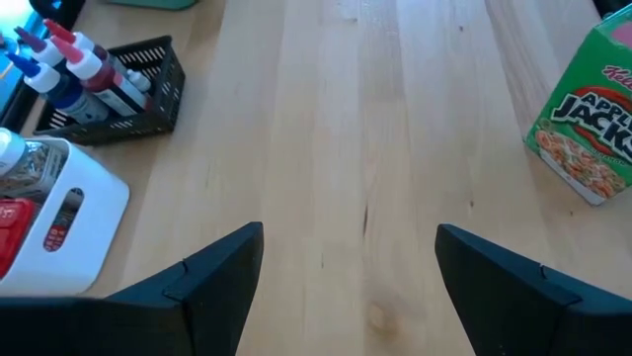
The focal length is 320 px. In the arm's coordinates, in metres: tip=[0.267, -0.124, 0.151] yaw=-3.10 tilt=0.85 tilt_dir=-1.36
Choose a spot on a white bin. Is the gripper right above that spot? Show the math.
White bin: pixel (59, 222)
Spot straight below the gripper: (373, 300)
Offset right in the image ≈ -0.266 m
Offset up in the image ≈ 0.065 m
Image right, in the arm's axes = (cos(yaw), sin(yaw)) = (cos(-3.10), sin(-3.10)) = (-0.999, -0.042)
Image up, in the arm's axes = (-sin(yaw), cos(yaw)) = (0.042, -0.999)
Move = offset right × image right + offset up × image up = -0.266 × (-0.999, -0.042) + 0.065 × (0.042, -0.999) = (0.268, -0.054) m
Target = tip + move = (0.267, -0.124) + (0.268, -0.054) = (0.535, -0.178) m
Distance to move = √(0.268² + (-0.054)²) = 0.273 m
Lined up (within 0.02 m)? 0.273 ≥ 0.02, so no
